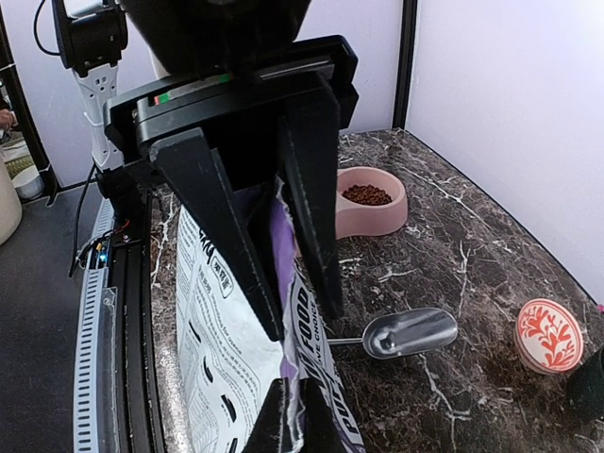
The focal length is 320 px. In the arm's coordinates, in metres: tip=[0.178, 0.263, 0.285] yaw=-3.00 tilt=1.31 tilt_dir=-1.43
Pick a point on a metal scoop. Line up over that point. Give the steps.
Metal scoop: pixel (418, 330)
Going straight down, the gripper lands at: (293, 391)
Error right in the image ≈ 0.147 m
Error up in the image ≈ 0.153 m
Image right, in the arm's axes = (cos(yaw), sin(yaw)) = (cos(-3.00), sin(-3.00)) = (-0.990, -0.141)
Image up, in the arm's axes = (-sin(yaw), cos(yaw)) = (0.141, -0.990)
Move = error right × image right + error up × image up = 0.147 × (-0.990, -0.141) + 0.153 × (0.141, -0.990) = (-0.124, -0.172) m
Target = tip + move = (0.178, 0.263) + (-0.124, -0.172) = (0.054, 0.091) m
Distance to move = √((-0.124)² + (-0.172)²) = 0.212 m
Lined up before the move (within 0.02 m)? 0.212 ≥ 0.02, so no
